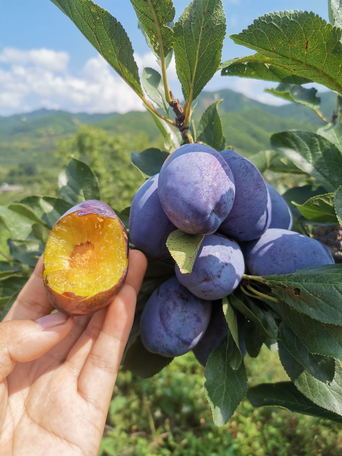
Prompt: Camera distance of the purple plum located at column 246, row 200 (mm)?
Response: I'd say 179 millimetres.

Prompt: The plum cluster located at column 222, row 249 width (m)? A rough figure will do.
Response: About 0.11 metres.

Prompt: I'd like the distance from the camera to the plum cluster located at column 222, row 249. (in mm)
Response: 180 millimetres or so.

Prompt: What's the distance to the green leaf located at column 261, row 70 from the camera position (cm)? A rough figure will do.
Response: It's about 19 centimetres away.

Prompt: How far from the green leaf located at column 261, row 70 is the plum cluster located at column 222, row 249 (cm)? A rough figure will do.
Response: It comes to 10 centimetres.

